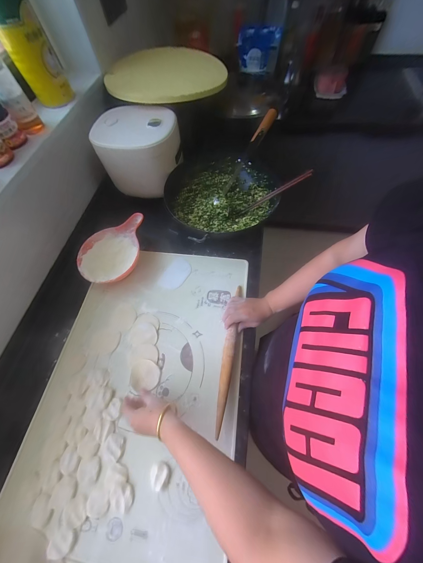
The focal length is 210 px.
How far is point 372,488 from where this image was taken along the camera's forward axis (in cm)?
13.9

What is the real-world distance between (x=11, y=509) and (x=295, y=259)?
170.1 cm

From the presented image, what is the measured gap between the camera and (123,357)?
50.5 cm

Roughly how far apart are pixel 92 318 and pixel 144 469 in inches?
14.17

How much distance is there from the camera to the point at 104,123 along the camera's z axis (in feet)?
1.96

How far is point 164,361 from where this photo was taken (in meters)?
0.50

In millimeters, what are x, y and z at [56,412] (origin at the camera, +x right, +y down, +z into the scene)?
(-343, 290, 458)

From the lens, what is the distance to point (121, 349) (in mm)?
514

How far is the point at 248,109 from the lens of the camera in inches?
32.36

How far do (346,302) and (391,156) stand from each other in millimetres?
1378

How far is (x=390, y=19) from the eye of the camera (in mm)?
944

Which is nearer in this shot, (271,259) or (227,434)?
(227,434)

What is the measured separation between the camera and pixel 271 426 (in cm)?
41.4

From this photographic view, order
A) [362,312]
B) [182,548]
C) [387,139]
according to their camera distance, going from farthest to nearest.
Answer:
[387,139]
[182,548]
[362,312]

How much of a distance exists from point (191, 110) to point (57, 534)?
3.526ft

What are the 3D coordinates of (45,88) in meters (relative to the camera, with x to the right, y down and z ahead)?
(-0.456, -0.532, 0.571)

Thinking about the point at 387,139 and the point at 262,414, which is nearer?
the point at 262,414

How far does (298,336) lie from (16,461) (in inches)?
23.78

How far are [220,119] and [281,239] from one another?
3.277 feet

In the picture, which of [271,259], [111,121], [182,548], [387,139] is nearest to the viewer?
[182,548]

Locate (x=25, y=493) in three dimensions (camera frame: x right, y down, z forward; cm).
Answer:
(-36.1, 41.1, 40.1)

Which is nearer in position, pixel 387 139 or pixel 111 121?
pixel 111 121

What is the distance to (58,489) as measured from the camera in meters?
0.41
